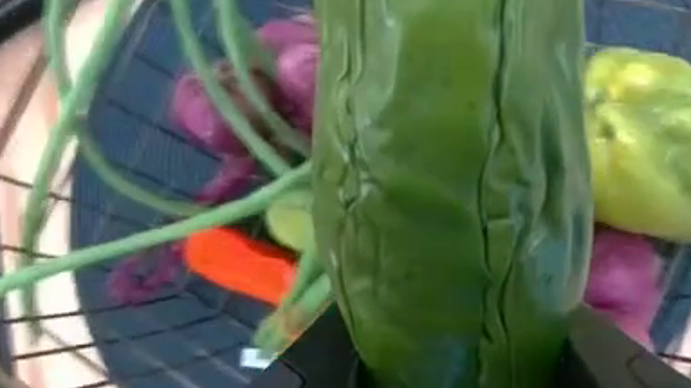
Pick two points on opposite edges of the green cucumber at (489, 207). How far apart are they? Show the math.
Physical span ~ 3.6 cm
Edge pixels: (313, 207), (592, 207)
Apparent span = 592 - 313 = 279 px
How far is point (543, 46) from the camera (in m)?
0.065
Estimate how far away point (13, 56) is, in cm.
44.3
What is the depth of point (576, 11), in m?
0.069
